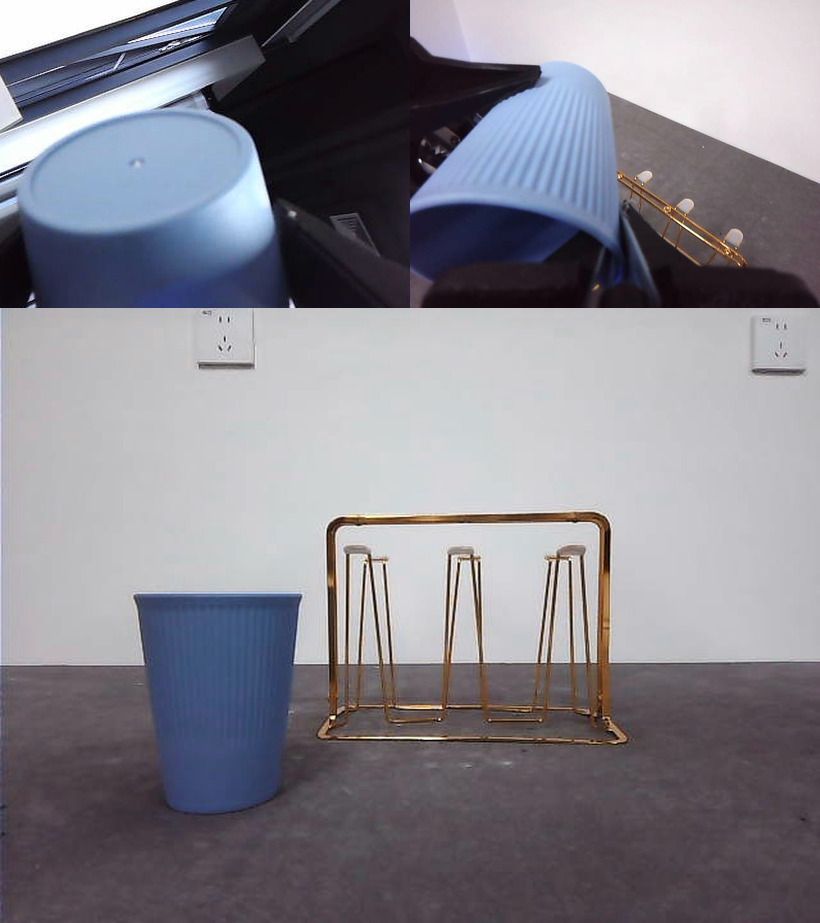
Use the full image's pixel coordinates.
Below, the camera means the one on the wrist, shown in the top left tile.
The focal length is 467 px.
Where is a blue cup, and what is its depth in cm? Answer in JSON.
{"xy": [152, 214], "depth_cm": 9.0}
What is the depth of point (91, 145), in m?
0.116
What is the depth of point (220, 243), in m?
0.092
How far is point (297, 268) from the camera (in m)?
0.114
